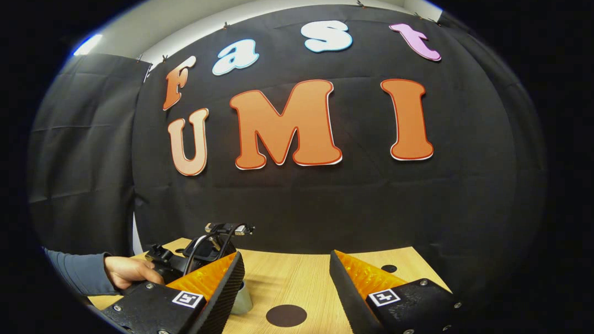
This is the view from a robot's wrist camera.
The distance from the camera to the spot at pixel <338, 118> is 506 mm.
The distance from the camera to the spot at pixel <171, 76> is 719 mm.
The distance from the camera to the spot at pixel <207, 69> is 641 mm.
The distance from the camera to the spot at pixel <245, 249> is 665 mm.
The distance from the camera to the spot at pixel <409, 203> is 475 mm.
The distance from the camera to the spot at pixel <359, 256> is 524 mm.
